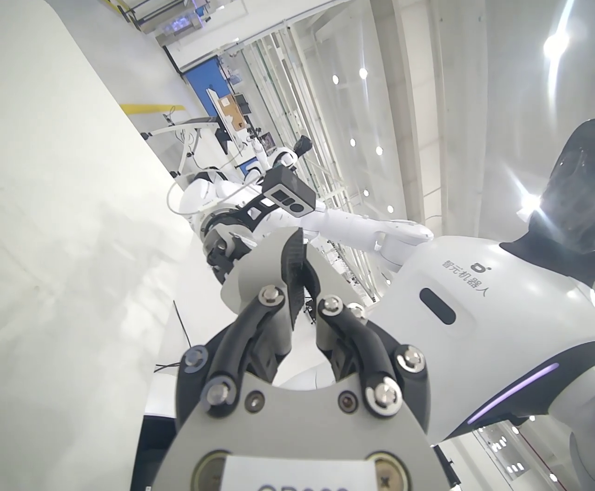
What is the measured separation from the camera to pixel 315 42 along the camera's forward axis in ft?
15.528

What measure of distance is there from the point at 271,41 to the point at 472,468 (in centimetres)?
919.8

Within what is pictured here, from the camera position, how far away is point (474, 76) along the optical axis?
8.609ft

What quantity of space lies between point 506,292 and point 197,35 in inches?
235.60

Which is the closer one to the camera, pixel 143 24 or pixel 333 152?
pixel 143 24

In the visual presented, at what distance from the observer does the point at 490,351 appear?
10.58 inches

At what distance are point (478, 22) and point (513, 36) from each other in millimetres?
583

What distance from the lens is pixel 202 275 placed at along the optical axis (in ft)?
6.667

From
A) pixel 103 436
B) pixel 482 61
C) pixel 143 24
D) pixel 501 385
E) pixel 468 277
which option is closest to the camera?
pixel 103 436

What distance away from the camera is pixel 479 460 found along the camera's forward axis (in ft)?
10.929

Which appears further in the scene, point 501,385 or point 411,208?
point 411,208

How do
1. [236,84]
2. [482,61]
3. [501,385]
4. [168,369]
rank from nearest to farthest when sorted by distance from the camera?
[501,385], [168,369], [482,61], [236,84]

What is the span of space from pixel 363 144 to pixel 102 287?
5594mm

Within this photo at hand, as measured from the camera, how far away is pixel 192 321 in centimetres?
158.4

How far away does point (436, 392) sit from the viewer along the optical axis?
0.308 meters

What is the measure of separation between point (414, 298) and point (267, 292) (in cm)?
36.1

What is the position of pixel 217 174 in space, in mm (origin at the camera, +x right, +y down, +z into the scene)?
(-1034, -865, 2661)

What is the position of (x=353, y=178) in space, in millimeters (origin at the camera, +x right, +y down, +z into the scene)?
(1385, -1803, 5998)

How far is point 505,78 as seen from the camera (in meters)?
2.211

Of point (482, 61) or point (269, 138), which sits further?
point (269, 138)

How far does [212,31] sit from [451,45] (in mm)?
4144

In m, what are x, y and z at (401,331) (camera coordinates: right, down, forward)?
(0.168, 0.147, 0.374)

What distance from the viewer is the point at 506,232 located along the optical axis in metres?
3.110
